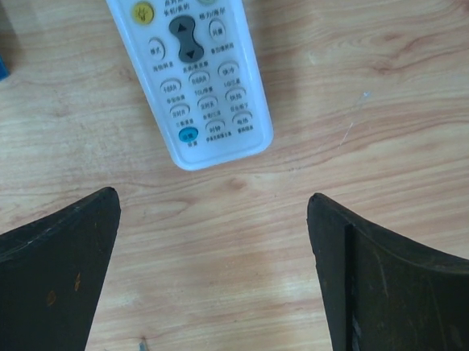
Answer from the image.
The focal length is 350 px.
Relative to my fingertips, how far to the side is the white remote control at (x=185, y=61) in inches? Digits only. Use signs: + is right. -0.4
find the forward offset of the white remote control at (x=185, y=61) from the fingertips along the approach axis
Use inches. Digits only. 1.4
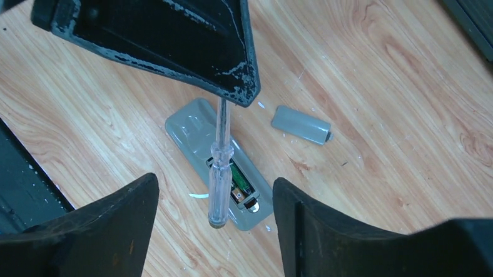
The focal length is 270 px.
Relative to my fingertips, how far to the side is the grey remote control at (x=191, y=130) in inches? Digits only. Count right as positive. -1.0
find the forward offset of the grey remote control at (x=191, y=130) from the fingertips along the approach axis
Use inches. Digits only. 3.6
